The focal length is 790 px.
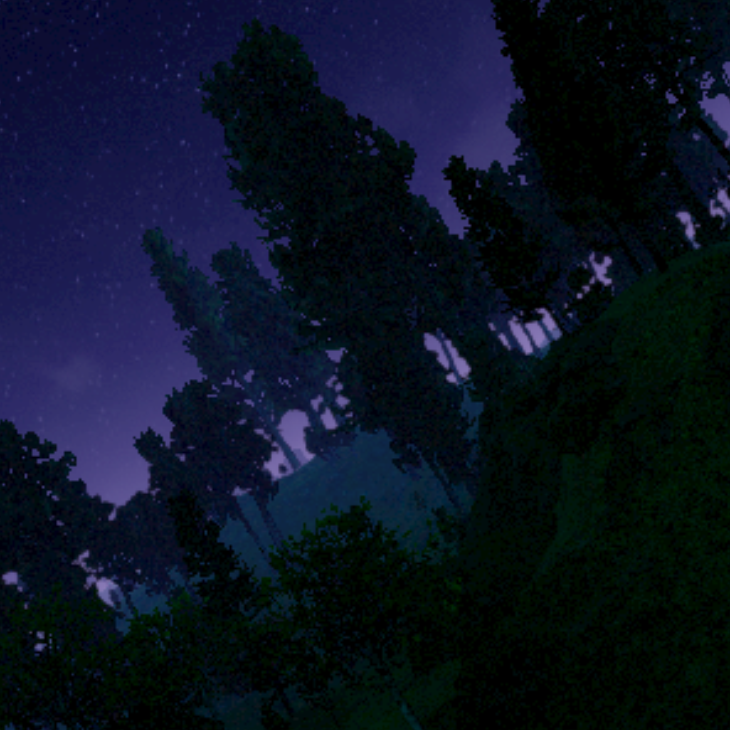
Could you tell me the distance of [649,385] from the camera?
3443 centimetres

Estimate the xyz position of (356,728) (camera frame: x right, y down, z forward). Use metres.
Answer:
(-0.51, 21.90, 44.59)

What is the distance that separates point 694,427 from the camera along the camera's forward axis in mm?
31373

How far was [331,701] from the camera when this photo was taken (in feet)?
203

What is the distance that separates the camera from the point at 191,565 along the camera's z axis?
7451 cm

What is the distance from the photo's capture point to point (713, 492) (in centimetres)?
2876

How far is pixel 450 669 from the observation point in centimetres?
4231

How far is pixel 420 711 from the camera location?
38458 mm

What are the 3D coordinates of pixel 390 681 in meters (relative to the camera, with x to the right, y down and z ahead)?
(0.97, 11.69, 27.53)

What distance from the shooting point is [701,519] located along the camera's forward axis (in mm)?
28439

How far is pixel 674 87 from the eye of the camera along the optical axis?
203 feet

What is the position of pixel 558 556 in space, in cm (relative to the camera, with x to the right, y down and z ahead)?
(957, 946, 3744)
